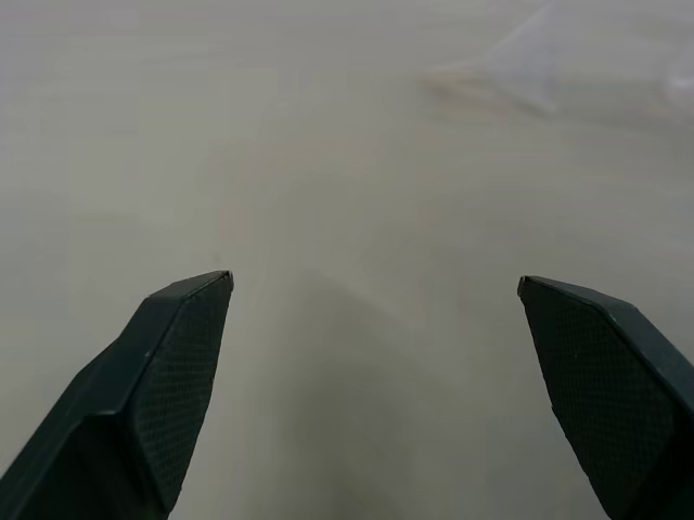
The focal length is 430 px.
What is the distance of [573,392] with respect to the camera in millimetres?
78

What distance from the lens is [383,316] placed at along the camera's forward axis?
0.414 feet

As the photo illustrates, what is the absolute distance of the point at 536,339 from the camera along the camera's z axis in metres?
0.095

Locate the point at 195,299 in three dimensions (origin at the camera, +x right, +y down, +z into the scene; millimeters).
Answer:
(-27, 7, 76)

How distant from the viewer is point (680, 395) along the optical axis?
0.056 m

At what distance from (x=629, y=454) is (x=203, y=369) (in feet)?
0.237

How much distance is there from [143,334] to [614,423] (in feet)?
0.246

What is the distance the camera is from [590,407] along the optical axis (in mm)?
73

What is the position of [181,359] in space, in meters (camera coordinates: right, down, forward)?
(-0.027, 0.016, 0.069)

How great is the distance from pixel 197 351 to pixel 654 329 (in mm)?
77

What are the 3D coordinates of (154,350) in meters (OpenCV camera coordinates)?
(-0.028, 0.013, 0.062)

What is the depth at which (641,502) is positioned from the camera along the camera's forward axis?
0.201ft

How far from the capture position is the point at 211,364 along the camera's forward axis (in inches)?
3.43

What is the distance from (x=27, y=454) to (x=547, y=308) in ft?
0.298

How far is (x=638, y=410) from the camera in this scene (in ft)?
0.202

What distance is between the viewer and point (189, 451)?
0.074m
